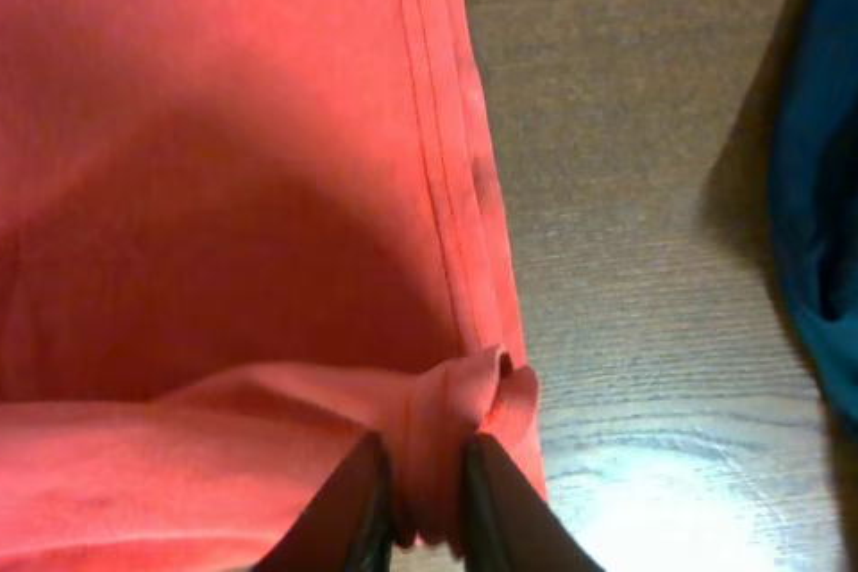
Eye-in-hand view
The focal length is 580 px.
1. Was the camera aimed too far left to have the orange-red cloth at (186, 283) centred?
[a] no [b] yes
[a]
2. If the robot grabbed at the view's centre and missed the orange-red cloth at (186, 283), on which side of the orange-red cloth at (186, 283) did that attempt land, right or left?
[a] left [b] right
[b]
